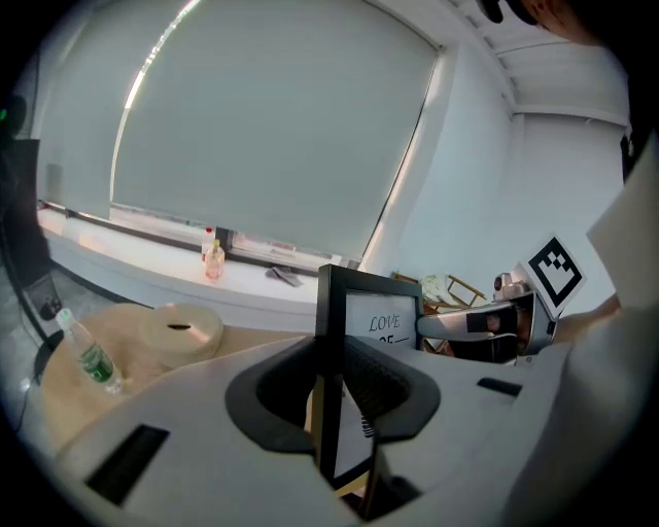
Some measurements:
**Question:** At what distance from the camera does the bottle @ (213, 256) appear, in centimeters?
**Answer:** 78

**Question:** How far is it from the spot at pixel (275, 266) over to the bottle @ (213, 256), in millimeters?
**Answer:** 467

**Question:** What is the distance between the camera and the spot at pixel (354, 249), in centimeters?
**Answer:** 119

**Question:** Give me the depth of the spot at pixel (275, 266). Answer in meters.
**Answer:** 1.17

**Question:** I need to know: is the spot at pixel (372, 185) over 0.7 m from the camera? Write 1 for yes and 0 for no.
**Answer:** 1

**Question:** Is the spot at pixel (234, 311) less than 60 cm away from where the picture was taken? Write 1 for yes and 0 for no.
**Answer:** 0

